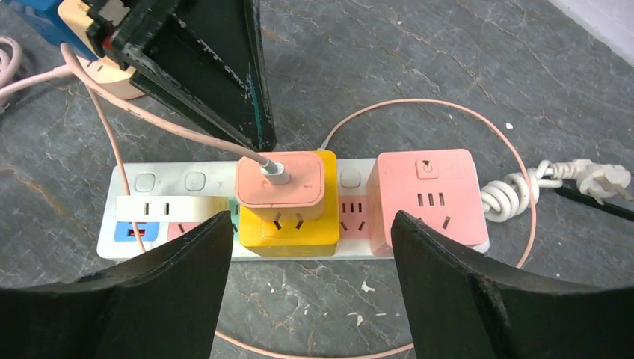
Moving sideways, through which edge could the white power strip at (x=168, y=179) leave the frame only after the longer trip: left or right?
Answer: Right
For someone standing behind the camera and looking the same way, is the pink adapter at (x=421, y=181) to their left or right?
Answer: Right
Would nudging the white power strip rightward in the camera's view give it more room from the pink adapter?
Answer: No
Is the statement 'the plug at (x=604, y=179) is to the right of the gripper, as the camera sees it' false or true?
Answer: True
